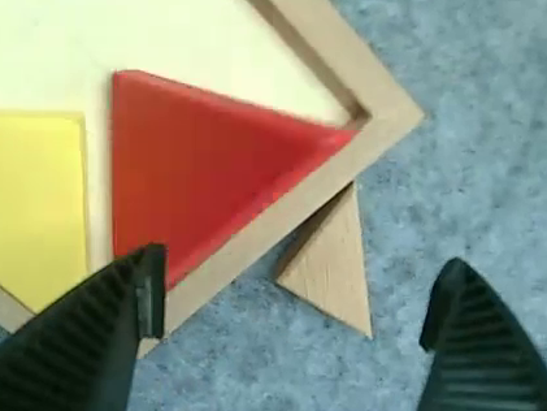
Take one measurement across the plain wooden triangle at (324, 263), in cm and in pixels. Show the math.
Physical size ≈ 2.3 cm
Opposite edges: (276, 269), (362, 260)
Apparent size = sqrt((362 - 276)^2 + (269 - 260)^2) = 86 px
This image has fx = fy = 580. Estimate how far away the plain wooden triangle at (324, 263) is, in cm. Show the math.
Depth = focal length * physical size / apparent size = 580 * 2.3 / 86 = 15.5 cm
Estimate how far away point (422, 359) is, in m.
0.18
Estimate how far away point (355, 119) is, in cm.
15.0
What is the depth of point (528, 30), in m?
0.15
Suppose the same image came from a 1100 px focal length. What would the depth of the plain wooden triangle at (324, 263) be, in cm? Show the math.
Depth = focal length * physical size / apparent size = 1100 * 2.3 / 86 = 29.4 cm
